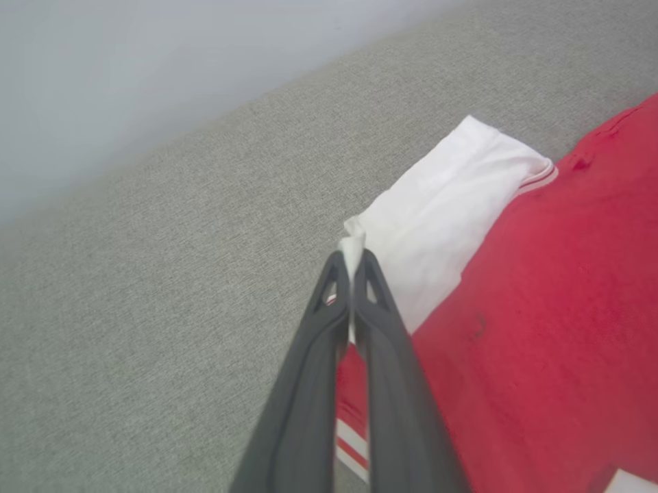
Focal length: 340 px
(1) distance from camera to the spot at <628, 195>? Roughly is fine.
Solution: Around 20 cm.
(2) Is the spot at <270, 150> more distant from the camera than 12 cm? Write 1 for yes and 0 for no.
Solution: 1
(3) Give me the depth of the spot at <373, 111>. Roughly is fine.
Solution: Around 28 cm.
